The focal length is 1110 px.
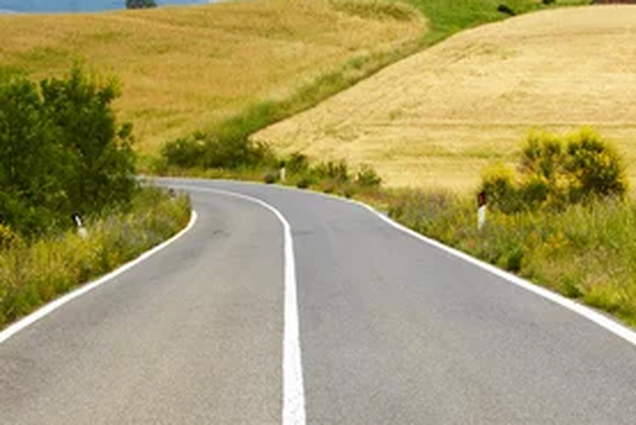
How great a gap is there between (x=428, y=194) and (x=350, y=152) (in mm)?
21203

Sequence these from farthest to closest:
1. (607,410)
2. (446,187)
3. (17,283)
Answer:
(446,187) > (17,283) > (607,410)

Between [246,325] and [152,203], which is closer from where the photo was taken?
[246,325]

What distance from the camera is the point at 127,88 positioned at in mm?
79116

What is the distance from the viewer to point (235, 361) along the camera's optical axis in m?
9.18

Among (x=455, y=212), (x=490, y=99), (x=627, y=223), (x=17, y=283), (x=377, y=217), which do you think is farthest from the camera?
(x=490, y=99)

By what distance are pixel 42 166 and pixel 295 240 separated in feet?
18.0

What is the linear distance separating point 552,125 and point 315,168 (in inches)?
445

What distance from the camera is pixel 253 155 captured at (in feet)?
202

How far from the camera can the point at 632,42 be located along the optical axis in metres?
75.1

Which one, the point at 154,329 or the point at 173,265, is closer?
the point at 154,329

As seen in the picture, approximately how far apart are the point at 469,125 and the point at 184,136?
62.6ft

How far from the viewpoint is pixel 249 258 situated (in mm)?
19633

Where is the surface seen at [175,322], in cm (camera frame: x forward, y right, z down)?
(1143, -146, 113)

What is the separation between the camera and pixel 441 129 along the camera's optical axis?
2200 inches

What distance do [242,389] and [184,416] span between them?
3.19 ft

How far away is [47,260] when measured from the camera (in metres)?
15.4

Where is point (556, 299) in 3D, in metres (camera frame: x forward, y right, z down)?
(12.65, 2.72, 0.99)

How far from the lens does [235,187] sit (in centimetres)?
5157

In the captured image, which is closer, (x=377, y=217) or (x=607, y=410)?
(x=607, y=410)

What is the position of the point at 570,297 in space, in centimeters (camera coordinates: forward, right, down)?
(1298, 295, 99)

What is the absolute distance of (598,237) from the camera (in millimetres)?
16207

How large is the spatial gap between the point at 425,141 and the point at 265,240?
30.4 metres
